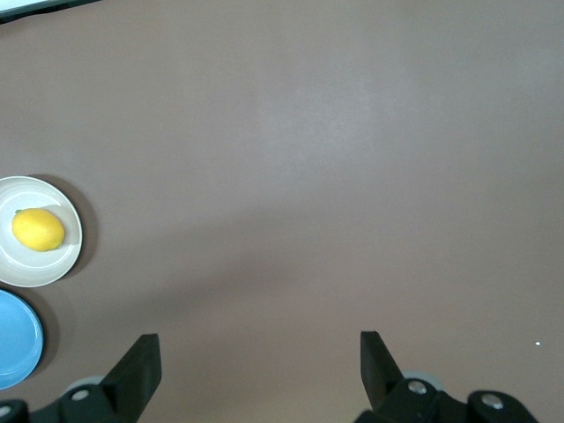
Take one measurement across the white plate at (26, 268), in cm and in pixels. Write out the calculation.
Actual size: about 18.7 cm
Edge pixels: (40, 180), (40, 285)
Size in pixels = 285 - 180 = 105 px
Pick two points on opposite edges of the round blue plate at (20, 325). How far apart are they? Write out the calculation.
Actual size: about 14.2 cm
Edge pixels: (21, 300), (21, 381)
Size in pixels = 381 - 300 = 81 px
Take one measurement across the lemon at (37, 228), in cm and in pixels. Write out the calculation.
Actual size: about 6.5 cm
Edge pixels: (29, 246), (47, 210)
Size in pixels = sqrt((47 - 29)^2 + (246 - 210)^2) = 40 px
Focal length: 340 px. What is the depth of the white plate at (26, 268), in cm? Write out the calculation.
Distance from the camera = focal length * actual size / size in pixels = 340 * 18.7 / 105 = 60.6 cm
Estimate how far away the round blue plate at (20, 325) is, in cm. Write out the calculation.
Distance from the camera = focal length * actual size / size in pixels = 340 * 14.2 / 81 = 59.6 cm
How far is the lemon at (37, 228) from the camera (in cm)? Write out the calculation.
Distance from the camera = focal length * actual size / size in pixels = 340 * 6.5 / 40 = 55.2 cm
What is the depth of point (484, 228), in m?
0.62
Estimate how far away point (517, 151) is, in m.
0.60
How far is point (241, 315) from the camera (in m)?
0.63
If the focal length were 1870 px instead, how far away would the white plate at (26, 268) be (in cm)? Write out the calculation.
Distance from the camera = focal length * actual size / size in pixels = 1870 * 18.7 / 105 = 333.0 cm
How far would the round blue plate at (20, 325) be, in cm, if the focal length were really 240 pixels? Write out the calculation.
Distance from the camera = focal length * actual size / size in pixels = 240 * 14.2 / 81 = 42.1 cm
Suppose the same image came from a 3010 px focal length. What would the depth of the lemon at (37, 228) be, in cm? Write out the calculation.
Distance from the camera = focal length * actual size / size in pixels = 3010 * 6.5 / 40 = 489.1 cm
